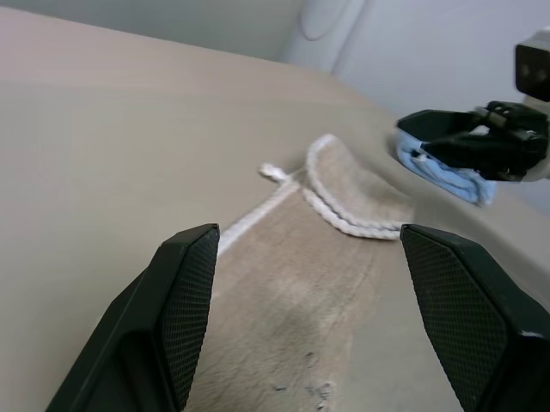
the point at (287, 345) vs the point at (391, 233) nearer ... the point at (287, 345)
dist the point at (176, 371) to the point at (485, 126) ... 30.9 centimetres
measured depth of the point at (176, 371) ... 6.6 centimetres
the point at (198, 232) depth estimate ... 9.1 centimetres
